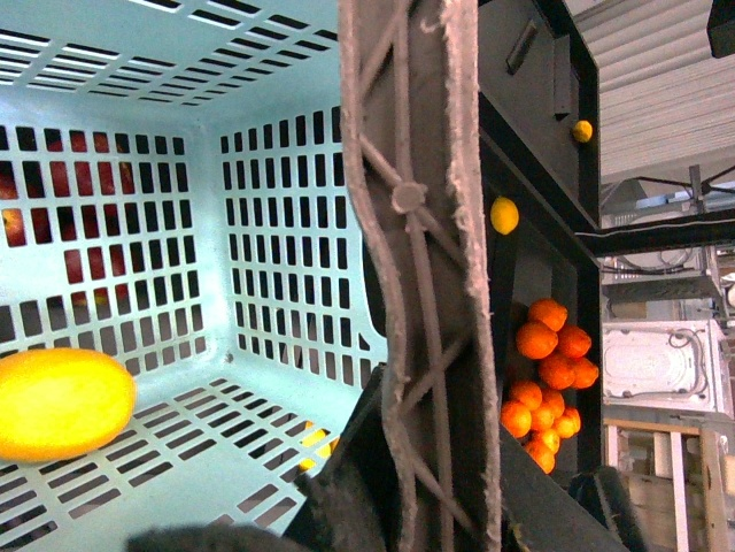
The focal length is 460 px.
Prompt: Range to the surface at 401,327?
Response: 7.1 cm.

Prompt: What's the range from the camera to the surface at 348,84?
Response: 6.8 cm.

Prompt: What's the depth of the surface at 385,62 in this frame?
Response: 7.1 cm.

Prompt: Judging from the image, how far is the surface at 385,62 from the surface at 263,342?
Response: 31.8 cm.

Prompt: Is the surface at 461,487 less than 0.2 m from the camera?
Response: Yes.

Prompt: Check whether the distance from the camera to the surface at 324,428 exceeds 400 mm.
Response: No.

